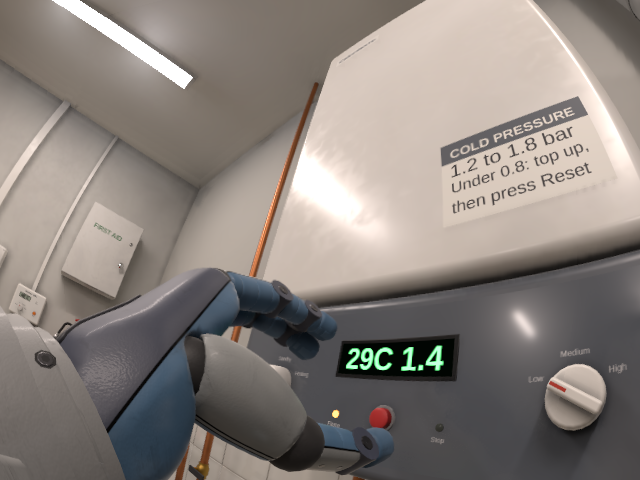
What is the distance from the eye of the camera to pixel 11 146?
4.375ft

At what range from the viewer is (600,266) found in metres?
0.146

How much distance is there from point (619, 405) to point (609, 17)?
3.054 ft

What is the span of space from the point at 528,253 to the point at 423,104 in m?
0.224

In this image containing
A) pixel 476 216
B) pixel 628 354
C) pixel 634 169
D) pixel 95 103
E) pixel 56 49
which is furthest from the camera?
pixel 95 103

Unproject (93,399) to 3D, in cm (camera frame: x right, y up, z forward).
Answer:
(-4.1, -2.9, 4.4)

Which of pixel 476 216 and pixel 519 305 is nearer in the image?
pixel 519 305

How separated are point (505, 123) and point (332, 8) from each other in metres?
1.109

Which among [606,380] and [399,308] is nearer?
[606,380]

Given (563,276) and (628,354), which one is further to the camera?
(563,276)

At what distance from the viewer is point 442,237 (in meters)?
0.241

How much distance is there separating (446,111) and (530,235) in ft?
0.574

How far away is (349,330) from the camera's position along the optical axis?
0.888 ft

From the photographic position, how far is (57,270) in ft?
4.857

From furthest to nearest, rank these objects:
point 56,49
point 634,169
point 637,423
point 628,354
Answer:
point 56,49, point 634,169, point 628,354, point 637,423

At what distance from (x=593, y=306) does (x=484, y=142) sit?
0.165m

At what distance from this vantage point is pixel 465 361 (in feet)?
0.610

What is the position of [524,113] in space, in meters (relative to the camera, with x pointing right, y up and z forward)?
(0.175, 0.108, 0.229)

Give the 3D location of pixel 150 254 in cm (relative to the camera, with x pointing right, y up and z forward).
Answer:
(-110.6, -9.5, 194.3)

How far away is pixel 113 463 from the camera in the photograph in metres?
0.037

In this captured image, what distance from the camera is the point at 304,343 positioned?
0.166 meters

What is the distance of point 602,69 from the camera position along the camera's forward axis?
0.446 m

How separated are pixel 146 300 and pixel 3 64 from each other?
2.736 meters
